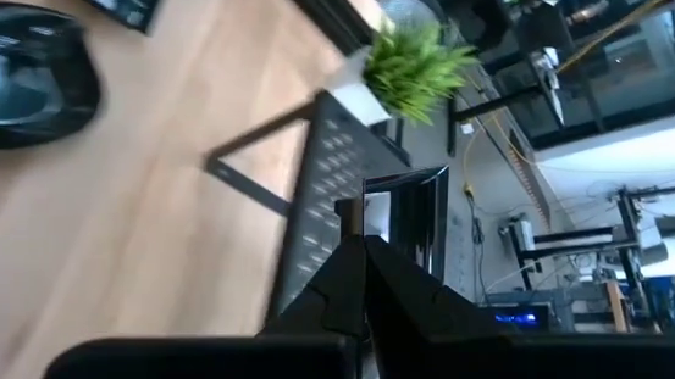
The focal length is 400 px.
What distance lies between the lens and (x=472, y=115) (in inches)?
126.49

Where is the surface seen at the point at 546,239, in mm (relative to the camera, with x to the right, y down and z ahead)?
(1894, 454, 3627)

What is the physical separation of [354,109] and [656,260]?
158.27 inches

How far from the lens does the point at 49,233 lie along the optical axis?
23.5 cm

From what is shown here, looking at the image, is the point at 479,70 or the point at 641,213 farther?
the point at 479,70

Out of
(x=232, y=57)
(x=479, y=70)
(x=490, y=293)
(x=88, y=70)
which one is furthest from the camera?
(x=479, y=70)

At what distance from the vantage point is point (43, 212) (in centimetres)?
23.4

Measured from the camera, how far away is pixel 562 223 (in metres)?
4.445

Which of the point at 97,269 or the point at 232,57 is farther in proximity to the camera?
the point at 232,57

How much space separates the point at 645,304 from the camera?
2715mm

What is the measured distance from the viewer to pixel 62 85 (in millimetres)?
233

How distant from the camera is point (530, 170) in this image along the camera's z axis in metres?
4.592

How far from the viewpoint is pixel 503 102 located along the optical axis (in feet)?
9.842

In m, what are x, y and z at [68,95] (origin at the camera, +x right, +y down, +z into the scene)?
(-0.164, -0.057, 0.235)

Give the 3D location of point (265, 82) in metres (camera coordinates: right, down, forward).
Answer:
(-0.076, -0.113, 0.414)

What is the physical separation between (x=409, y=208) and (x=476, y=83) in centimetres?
419.3

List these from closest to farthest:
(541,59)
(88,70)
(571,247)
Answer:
(88,70)
(541,59)
(571,247)

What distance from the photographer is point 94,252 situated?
251 millimetres

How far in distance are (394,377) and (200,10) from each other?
38.4cm

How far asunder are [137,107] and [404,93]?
0.858ft

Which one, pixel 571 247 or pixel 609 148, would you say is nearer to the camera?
pixel 571 247

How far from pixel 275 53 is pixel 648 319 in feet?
10.161

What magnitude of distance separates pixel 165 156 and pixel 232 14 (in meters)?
0.181
